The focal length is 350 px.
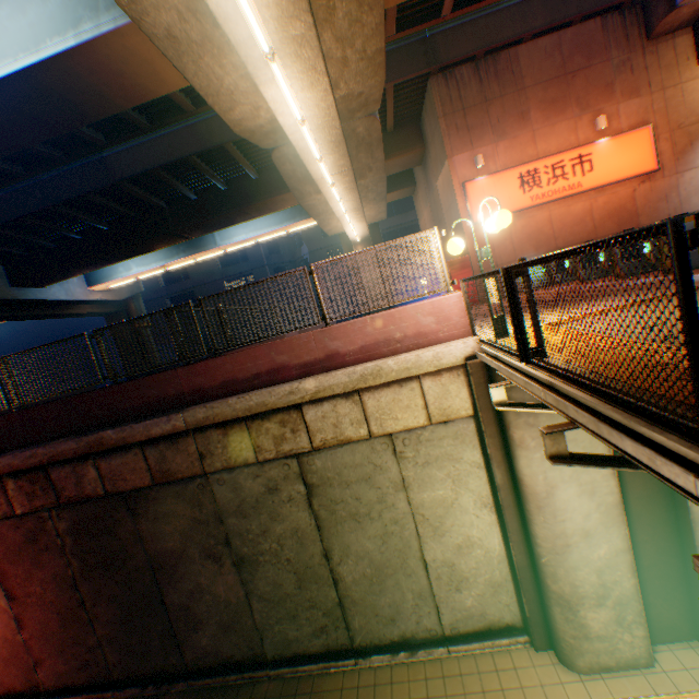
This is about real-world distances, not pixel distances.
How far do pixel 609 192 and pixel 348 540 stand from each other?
15.1 metres

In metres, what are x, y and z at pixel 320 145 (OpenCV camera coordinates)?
(-0.88, -6.21, 10.66)

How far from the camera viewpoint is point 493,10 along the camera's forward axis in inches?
504

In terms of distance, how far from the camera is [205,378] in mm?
7340

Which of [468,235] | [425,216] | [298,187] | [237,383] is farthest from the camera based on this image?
[425,216]

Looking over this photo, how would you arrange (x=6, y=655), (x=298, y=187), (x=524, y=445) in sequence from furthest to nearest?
(x=298, y=187) → (x=6, y=655) → (x=524, y=445)

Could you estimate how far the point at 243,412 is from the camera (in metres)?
6.96

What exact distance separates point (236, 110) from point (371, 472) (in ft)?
30.9

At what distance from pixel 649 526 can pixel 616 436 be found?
5674 mm

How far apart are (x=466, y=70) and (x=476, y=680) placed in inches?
711

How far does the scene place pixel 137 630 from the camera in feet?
26.9

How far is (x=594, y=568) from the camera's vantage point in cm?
600

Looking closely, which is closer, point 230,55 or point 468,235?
point 230,55

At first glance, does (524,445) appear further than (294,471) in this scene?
No

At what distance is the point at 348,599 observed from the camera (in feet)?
24.6

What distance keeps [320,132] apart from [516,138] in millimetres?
8090

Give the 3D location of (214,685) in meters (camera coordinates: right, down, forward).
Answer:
(-3.07, 7.64, 7.95)

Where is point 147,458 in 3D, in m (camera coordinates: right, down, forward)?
(-4.33, 2.34, 7.52)

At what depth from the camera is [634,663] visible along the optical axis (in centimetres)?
616

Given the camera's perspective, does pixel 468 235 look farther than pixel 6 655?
Yes

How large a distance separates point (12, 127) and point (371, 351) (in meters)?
10.5

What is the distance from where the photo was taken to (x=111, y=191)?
54.1 feet

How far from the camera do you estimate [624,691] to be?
5887 mm
